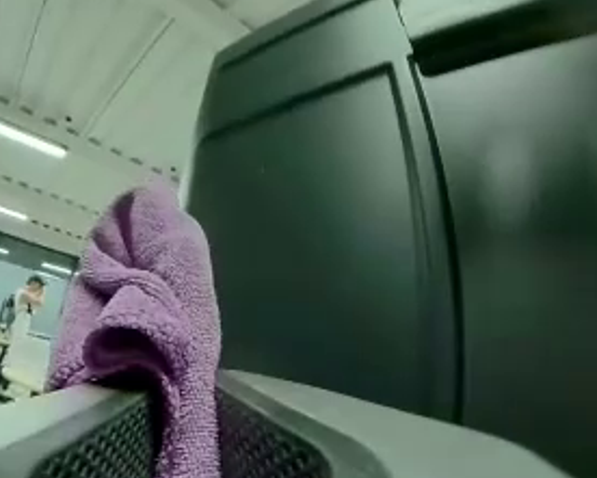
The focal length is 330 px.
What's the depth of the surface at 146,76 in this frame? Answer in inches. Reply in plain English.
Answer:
The z-distance from the camera to the surface at 146,76 is 76.4in.
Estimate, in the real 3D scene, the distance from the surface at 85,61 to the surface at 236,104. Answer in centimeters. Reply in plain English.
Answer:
Measured point to point, the surface at 85,61 and the surface at 236,104 are 215.9cm apart.
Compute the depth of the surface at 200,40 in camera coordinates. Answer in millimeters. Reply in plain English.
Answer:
The distance between the lens and the surface at 200,40 is 1719mm.
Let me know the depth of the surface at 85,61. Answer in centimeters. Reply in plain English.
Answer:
The camera is separated from the surface at 85,61 by 171.3cm.
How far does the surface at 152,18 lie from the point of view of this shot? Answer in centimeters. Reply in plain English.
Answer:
The surface at 152,18 is at a depth of 151.3cm.
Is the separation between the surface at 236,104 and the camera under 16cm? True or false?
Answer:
false
